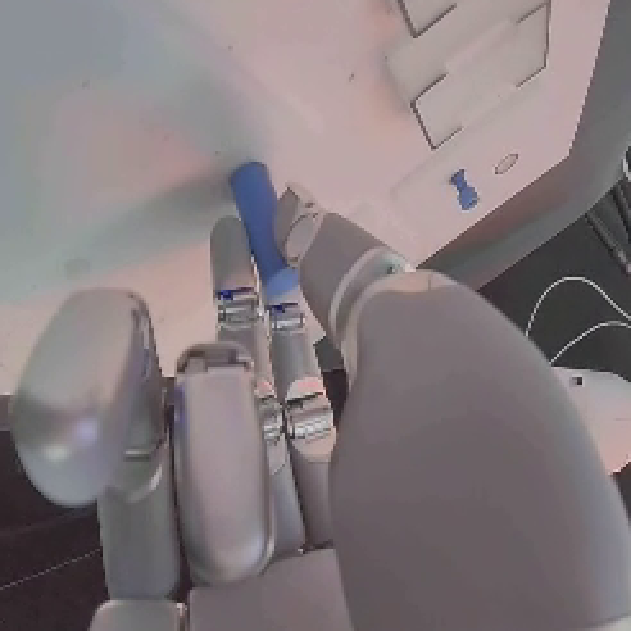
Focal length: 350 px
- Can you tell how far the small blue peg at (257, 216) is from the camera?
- about 130 mm
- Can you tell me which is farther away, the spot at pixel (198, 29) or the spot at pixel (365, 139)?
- the spot at pixel (365, 139)
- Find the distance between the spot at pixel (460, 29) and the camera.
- about 104 mm
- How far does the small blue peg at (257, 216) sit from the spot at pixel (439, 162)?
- about 127 mm
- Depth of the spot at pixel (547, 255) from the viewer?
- about 639 mm
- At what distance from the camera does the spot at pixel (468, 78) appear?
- about 121 mm
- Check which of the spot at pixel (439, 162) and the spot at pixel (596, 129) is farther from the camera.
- the spot at pixel (596, 129)
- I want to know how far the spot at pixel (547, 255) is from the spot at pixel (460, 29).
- about 701 mm
